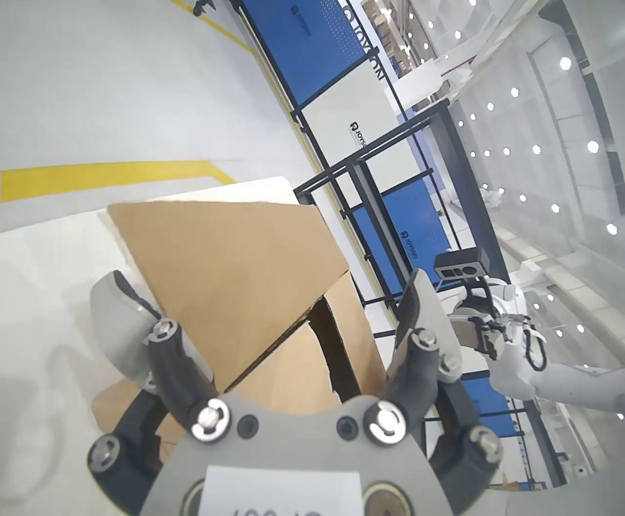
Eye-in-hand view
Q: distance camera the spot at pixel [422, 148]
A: Approximately 2496 mm.
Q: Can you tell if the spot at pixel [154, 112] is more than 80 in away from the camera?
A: No.
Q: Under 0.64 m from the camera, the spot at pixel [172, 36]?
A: No.
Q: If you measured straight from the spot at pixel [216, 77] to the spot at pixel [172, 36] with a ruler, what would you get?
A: Approximately 368 mm.
